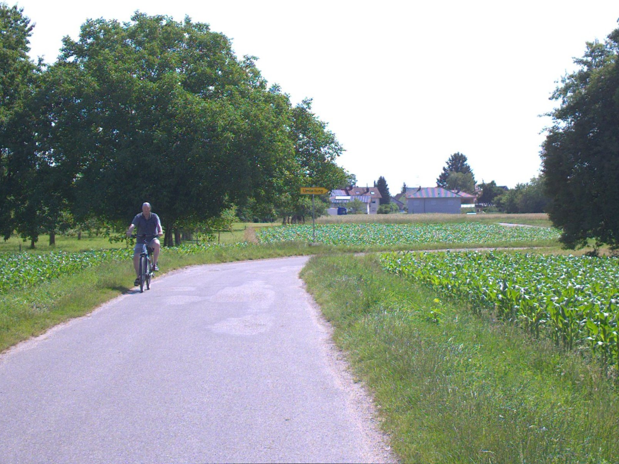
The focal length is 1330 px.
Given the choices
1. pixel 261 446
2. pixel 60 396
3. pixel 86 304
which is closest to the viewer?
pixel 261 446

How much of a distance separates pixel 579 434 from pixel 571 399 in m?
2.83

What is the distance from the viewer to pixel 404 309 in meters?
16.7

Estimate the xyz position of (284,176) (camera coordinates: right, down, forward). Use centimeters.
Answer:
(-129, -290, 6904)

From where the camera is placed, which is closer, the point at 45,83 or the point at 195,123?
the point at 195,123

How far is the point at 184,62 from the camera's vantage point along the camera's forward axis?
66.6 m

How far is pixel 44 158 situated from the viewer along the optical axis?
66842 mm

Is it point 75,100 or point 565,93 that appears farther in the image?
point 75,100

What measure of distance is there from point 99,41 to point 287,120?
13.5m

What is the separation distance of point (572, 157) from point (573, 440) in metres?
47.7

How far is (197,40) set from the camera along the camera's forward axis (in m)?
69.5

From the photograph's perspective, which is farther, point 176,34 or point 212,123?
point 176,34

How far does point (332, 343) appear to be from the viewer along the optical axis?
628 inches

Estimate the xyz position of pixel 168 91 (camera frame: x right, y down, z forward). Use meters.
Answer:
(-6.90, -6.79, 64.58)

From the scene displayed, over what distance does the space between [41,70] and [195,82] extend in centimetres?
845

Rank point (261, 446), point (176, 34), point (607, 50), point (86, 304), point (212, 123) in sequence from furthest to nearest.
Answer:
point (176, 34), point (212, 123), point (607, 50), point (86, 304), point (261, 446)

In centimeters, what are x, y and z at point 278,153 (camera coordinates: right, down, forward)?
(-151, -380, 6439)

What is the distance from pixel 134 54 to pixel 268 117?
8.60 m

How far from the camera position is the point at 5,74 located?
68.3 meters

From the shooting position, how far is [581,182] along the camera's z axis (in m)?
55.0

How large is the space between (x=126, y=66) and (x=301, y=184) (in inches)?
415

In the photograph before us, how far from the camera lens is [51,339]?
1678 centimetres

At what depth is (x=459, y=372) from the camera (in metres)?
10.8
